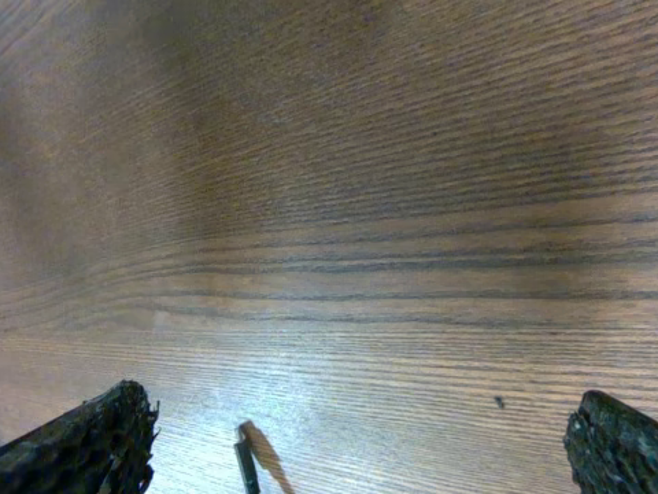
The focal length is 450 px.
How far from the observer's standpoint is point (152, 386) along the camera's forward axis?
267 mm

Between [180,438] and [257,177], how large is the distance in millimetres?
166

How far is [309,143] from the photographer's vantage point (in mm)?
168

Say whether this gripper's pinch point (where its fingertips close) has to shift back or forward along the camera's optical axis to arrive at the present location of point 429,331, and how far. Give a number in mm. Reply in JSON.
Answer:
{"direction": "forward", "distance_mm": 58}

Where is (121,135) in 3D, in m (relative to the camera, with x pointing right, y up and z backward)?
(-0.106, 0.058, -0.237)

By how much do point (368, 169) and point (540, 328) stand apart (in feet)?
0.250

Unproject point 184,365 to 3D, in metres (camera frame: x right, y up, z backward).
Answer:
(-0.076, -0.063, -0.244)

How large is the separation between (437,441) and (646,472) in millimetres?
98

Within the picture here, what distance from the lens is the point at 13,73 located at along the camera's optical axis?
29.3cm

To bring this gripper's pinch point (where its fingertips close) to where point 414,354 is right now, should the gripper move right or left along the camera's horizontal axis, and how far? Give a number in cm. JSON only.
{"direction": "right", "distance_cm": 2.3}

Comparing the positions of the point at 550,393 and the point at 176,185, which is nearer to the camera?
the point at 550,393

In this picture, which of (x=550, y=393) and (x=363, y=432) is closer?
(x=550, y=393)

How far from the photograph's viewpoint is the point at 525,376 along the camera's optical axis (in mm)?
135

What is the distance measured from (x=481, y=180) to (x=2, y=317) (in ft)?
1.348

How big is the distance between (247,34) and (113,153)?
0.112m

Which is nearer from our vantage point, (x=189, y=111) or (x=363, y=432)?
(x=363, y=432)

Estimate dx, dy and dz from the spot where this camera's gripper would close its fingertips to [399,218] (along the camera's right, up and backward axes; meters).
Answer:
(0.017, 0.044, -0.056)

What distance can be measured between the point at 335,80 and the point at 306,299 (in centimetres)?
8.5

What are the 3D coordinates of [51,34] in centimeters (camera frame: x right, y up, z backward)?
(-15.3, 11.8, -25.8)

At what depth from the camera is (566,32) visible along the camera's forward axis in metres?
0.111

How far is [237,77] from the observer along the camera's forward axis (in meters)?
0.183

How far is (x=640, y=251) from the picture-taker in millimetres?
110

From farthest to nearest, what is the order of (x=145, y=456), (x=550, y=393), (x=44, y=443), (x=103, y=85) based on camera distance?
(x=103, y=85) → (x=550, y=393) → (x=145, y=456) → (x=44, y=443)

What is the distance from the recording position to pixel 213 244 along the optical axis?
0.211 metres

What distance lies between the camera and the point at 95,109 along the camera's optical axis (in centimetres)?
24.7

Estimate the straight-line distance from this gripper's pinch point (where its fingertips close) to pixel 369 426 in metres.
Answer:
0.090

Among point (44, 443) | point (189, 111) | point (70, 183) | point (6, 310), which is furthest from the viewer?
point (6, 310)
